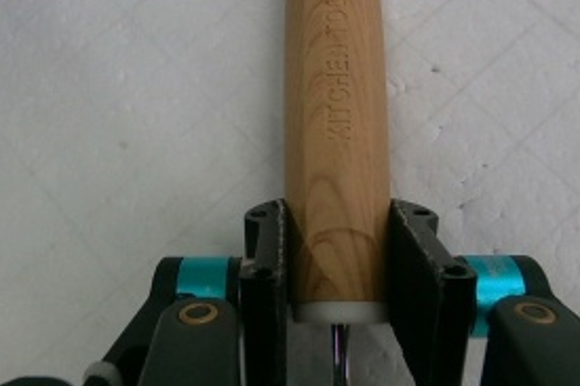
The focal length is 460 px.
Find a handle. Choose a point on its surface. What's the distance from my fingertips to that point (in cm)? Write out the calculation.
Where the fingertips would meet: at (325, 257), depth ≈ 11.2 cm
Handle: at (336, 121), depth ≈ 9.0 cm
Ahead = object depth - fingertip depth = 9.0 - 11.2 = -2.2 cm
Right of the fingertips ≈ 0.0 cm
Down from the fingertips ≈ -2.8 cm
Total distance = sqrt(ahead^2 + right^2 + down^2) = sqrt((-2.2)^2 + 0.0^2 + (-2.8)^2) = 3.6 cm
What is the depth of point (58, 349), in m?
0.111
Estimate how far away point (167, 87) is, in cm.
12.2
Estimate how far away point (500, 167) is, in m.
0.110
